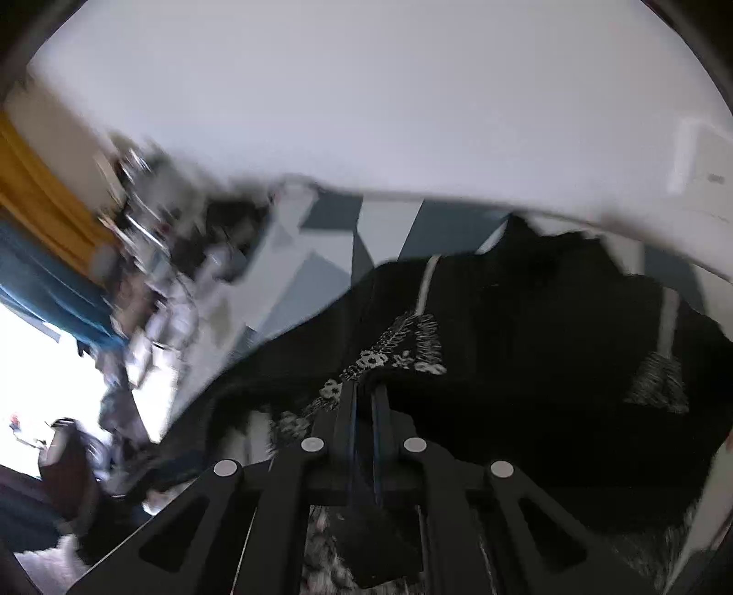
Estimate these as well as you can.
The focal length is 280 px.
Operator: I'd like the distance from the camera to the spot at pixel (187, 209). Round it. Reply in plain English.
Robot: It's about 58 centimeters away.
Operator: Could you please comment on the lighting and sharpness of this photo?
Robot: The photo is rather dim, with a bright patch at the lower left and a blurry background.
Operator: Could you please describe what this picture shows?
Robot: A black gripper reaches over a dark garment with pale floral decoration, lying on a geometric-patterned cloth beside a white wall, with blurry clutter on the left.
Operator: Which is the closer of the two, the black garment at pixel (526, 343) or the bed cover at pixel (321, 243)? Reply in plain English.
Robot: The black garment is closer to the camera.
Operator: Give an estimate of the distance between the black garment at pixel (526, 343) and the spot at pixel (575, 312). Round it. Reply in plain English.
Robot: Around 5 centimeters.
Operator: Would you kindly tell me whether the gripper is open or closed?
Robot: Nearly closed, with a narrow gap.
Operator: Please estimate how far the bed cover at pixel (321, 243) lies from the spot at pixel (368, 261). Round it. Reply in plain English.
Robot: The distance is about 9 centimeters.
